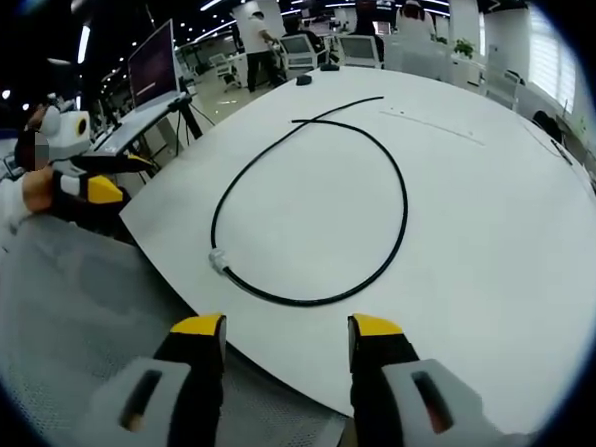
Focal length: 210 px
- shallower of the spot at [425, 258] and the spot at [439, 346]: spot at [439, 346]
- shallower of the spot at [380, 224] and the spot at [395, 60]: spot at [380, 224]
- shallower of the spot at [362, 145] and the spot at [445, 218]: spot at [445, 218]
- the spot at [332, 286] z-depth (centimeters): 22.3
